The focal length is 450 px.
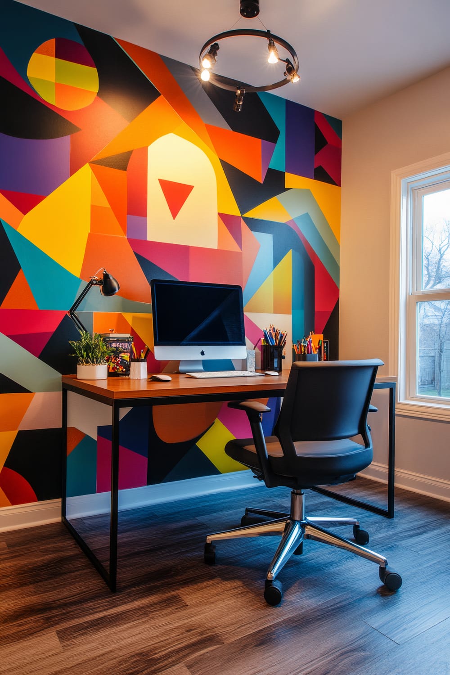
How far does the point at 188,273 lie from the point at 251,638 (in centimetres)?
192

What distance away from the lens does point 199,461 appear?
2783 millimetres

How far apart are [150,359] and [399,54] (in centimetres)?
232

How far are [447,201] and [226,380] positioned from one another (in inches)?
77.0

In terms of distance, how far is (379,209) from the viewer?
126 inches

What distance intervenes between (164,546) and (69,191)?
1.83 meters

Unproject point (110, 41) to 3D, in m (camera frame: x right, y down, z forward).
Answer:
(-0.64, -1.65, 2.51)

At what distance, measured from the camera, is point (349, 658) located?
53.0 inches

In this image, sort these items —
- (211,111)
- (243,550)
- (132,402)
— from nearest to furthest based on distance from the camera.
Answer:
(132,402), (243,550), (211,111)

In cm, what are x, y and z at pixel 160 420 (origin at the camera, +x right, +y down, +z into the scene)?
(-38, 49, 265)

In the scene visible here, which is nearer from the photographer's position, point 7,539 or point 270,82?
point 7,539

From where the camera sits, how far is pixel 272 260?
123 inches

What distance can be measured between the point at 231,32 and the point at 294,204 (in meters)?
1.28

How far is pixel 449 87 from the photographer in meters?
2.74

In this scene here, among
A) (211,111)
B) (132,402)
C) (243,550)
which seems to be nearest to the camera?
(132,402)

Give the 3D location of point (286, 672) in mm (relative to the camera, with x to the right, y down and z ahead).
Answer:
(177, 959, 1288)

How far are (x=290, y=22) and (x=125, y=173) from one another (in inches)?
46.8

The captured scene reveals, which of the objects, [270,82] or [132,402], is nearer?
[132,402]

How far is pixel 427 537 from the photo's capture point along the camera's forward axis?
2166 mm

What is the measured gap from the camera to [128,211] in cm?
254

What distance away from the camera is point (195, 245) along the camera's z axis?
9.11 feet

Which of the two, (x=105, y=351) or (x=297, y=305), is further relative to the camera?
(x=297, y=305)

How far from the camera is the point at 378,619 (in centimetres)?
153
